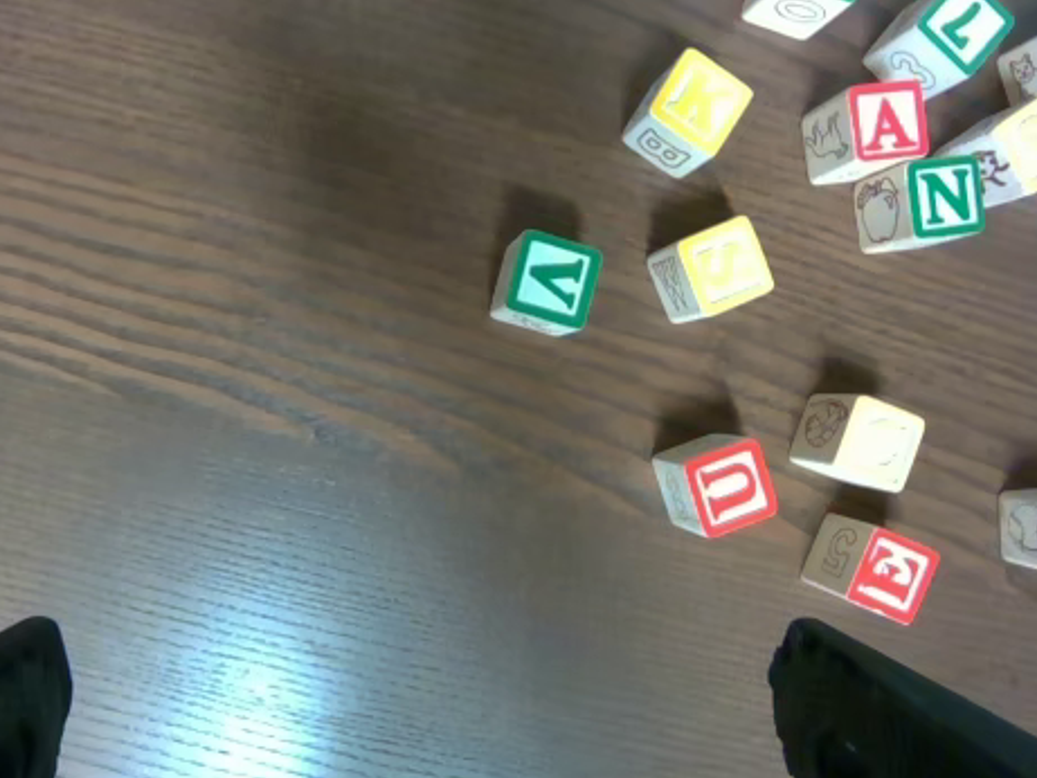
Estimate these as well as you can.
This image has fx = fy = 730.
<question>Could you tell me the width of the yellow block @ (702, 100)? Measure in m.</question>
<answer>0.030 m.</answer>
<question>In this picture, how far from the camera is the yellow block @ (702, 100)? Measure in m.</question>
<answer>0.264 m.</answer>
<question>please estimate depth for the pale block @ (855, 437)
Measure in m.</question>
<answer>0.271 m.</answer>
